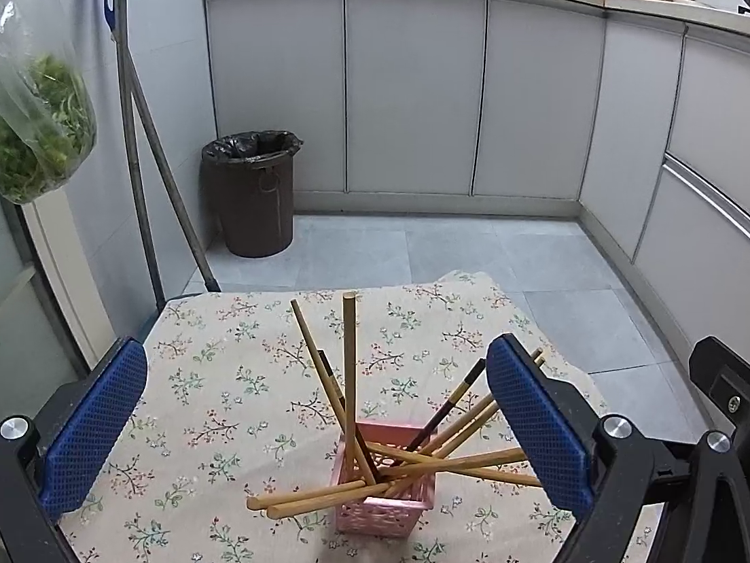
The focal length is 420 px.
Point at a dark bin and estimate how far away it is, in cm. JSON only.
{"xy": [248, 168], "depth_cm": 103.5}
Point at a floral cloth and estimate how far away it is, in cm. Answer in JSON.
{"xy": [234, 416], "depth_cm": 42.5}
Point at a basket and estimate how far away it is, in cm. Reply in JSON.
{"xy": [384, 517], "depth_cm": 27.3}
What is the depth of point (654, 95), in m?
0.776
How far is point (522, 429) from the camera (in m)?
0.085
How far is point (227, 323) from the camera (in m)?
0.558
